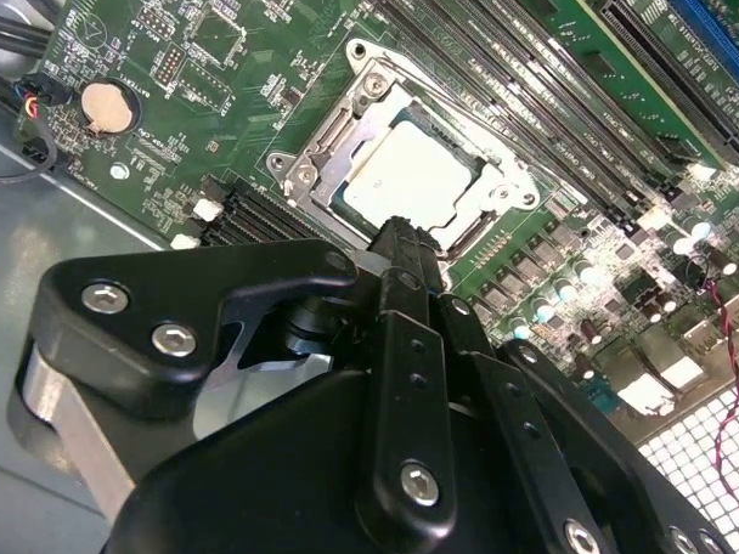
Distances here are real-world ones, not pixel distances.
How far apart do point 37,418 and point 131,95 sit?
0.157 m

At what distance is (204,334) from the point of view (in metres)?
0.073

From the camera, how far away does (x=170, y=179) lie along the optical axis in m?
0.210

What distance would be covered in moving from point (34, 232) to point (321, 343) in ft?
0.457

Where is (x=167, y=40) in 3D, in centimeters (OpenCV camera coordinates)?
(-7.8, -9.1, 18.3)

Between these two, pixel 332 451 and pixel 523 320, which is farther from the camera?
pixel 523 320

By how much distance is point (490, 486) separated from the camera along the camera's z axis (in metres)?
0.076

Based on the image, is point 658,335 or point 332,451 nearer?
point 332,451

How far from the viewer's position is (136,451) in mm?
63

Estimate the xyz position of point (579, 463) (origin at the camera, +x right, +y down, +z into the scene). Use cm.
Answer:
(4.2, 3.7, 9.6)

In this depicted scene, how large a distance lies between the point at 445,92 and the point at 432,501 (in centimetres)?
16.2

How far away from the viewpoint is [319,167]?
0.201m

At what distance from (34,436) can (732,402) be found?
0.814 feet

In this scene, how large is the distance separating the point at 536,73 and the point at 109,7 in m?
0.163

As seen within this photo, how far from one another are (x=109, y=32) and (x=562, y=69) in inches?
6.81

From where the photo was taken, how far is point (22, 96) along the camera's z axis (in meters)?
0.177

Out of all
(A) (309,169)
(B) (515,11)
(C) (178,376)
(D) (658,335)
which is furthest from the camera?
(D) (658,335)

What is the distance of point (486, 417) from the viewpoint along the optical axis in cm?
8.7

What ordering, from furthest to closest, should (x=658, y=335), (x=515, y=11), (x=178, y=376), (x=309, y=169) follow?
(x=658, y=335)
(x=309, y=169)
(x=515, y=11)
(x=178, y=376)

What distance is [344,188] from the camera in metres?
0.203

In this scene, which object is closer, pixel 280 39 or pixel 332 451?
pixel 332 451

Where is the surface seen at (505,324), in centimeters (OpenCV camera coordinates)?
(6.8, 2.4, 24.1)

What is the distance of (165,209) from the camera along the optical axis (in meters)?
0.217
